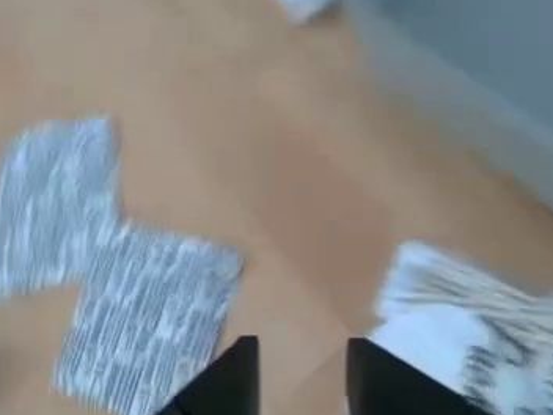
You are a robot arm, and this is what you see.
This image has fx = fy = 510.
If the gripper visits the printed white packet at [490, 346] and then comes home, is the outward part of the trip rightward as seen from the wrist camera? Format: JSON
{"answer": "yes"}
Which direction, left or right in the image, do you nudge the paired blister packs to move it farther from the printed white packet at [490, 346]? Format: JSON
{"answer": "left"}
